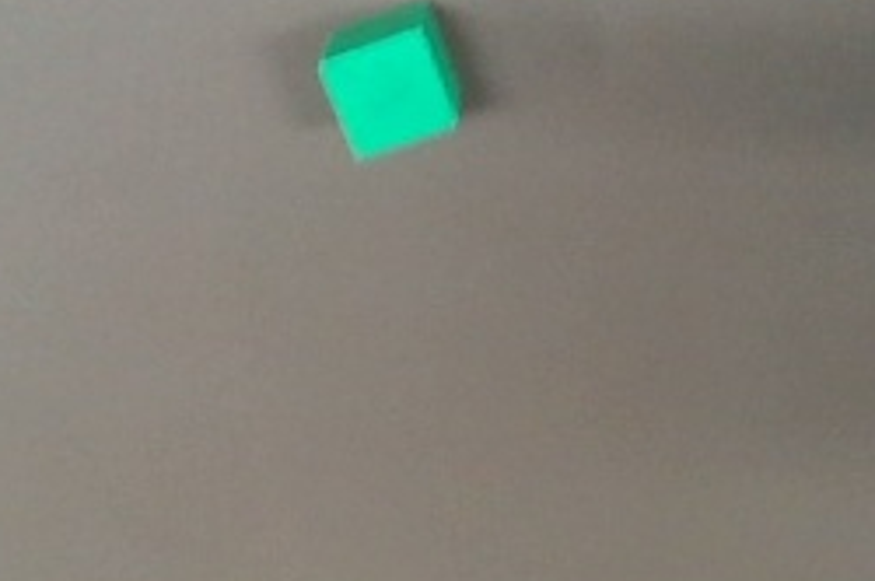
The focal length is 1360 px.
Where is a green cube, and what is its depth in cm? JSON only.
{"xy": [386, 68], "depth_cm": 42.8}
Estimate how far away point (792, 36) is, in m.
0.439
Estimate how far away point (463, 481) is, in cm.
52.7
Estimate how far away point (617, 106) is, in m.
0.456
